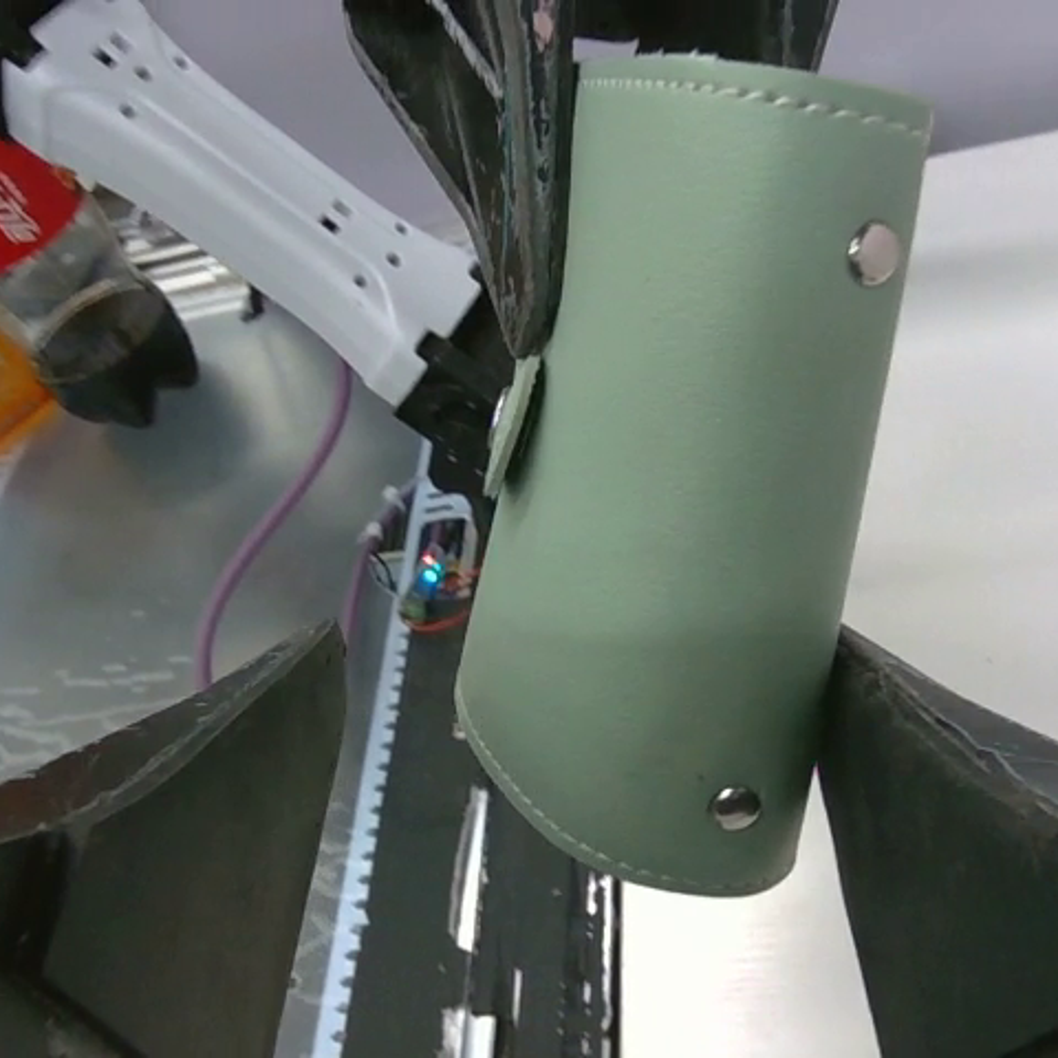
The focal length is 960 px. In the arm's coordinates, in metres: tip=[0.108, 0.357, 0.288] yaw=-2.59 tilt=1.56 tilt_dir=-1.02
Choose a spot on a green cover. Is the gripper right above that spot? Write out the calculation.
Green cover: at (653, 622)
Going straight down, the gripper lands at: (754, 1017)
Gap right in the picture ≈ 0.017 m (as if seen from straight overhead; perspective puts the point's pixel left of the landing spot)
Gap up in the picture ≈ -0.015 m (as if seen from straight overhead; perspective puts the point's pixel above the landing spot)
Picture right, in the arm's axes = (cos(yaw), sin(yaw)) = (cos(-2.59), sin(-2.59)) = (-0.852, -0.524)
Picture up, in the arm's axes = (-sin(yaw), cos(yaw)) = (0.524, -0.852)
Move = gap right * picture right + gap up * picture up = 0.017 * (-0.852, -0.524) + (-0.015) * (0.524, -0.852) = (-0.022, 0.004) m
Goal = tip + move = (0.108, 0.357) + (-0.022, 0.004) = (0.086, 0.361) m
Distance to move = sqrt((-0.022)^2 + 0.004^2) = 0.022 m
Lined up (within 0.02 m)? 0.022 >= 0.02, so no
